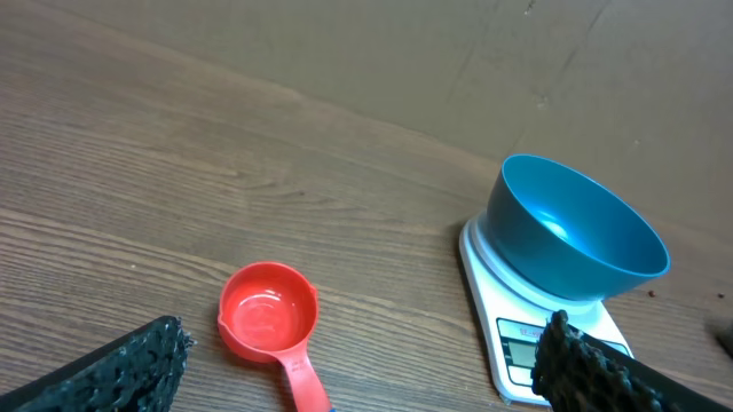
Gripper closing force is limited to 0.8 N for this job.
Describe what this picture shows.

A red scoop lies on a wooden surface near a white digital scale holding a blue bowl, with two dark gripper fingers at the bottom of the view.

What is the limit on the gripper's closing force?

0.8 N

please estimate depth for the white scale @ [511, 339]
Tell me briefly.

Close to 12.1 inches.

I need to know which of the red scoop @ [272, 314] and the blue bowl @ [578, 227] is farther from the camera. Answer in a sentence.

The blue bowl is the more distant one.

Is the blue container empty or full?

It looks empty

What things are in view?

Red scoop, blue bowl, white digital scale, wooden surface, gripper fingers

